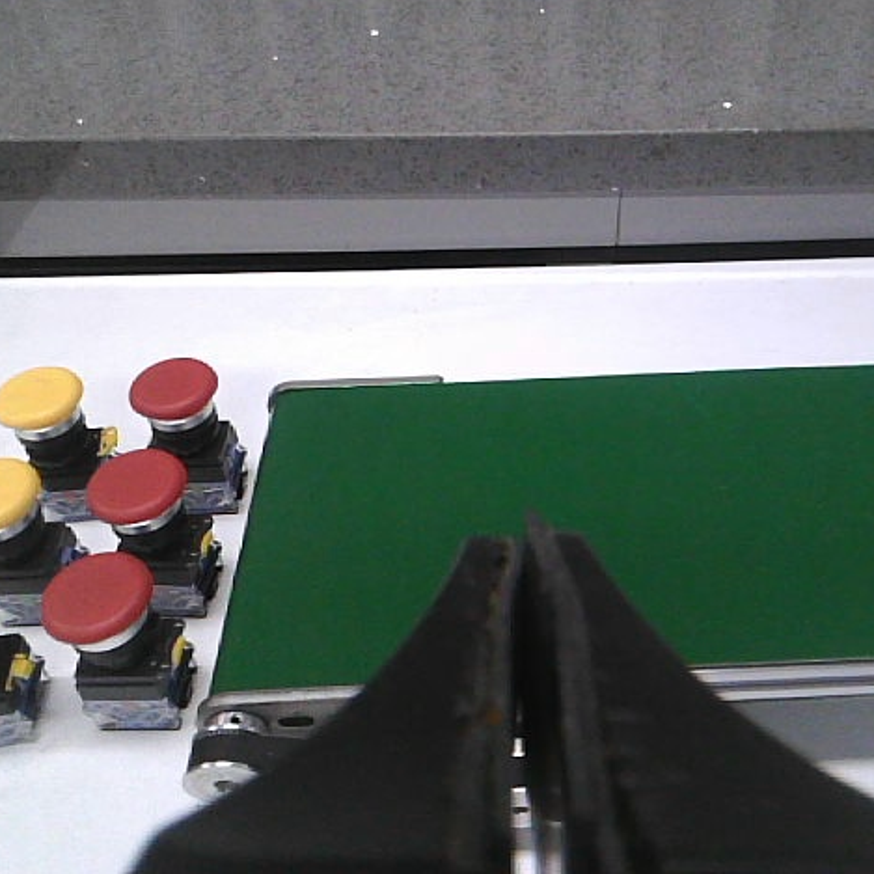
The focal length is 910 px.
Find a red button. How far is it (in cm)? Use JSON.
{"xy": [99, 595], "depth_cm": 33.1}
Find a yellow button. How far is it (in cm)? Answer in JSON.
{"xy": [38, 399], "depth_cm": 41.1}
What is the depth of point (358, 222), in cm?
58.4
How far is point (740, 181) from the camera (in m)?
0.564
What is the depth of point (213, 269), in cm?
60.8
